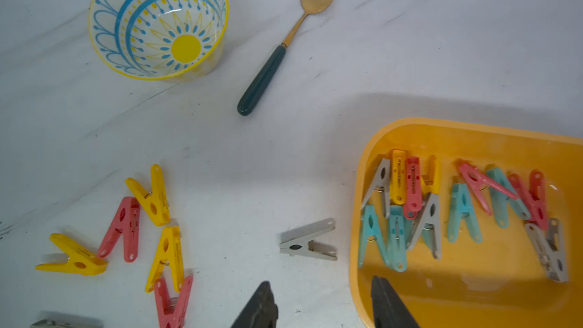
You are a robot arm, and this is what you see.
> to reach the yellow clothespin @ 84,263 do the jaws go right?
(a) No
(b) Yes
(a) No
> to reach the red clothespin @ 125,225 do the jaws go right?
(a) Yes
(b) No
(b) No
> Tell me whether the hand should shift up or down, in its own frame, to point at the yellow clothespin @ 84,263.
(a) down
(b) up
(a) down
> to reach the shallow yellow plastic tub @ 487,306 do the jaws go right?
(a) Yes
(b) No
(a) Yes
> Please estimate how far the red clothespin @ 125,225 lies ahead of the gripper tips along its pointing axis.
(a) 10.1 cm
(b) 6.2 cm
(a) 10.1 cm
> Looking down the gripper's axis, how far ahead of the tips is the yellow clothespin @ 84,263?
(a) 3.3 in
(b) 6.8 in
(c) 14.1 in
(a) 3.3 in
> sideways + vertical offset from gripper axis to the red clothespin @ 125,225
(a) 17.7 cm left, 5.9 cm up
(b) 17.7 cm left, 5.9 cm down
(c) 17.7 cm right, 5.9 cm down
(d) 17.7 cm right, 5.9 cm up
(b) 17.7 cm left, 5.9 cm down
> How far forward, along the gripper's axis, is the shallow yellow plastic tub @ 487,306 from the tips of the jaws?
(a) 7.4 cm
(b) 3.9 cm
(a) 7.4 cm
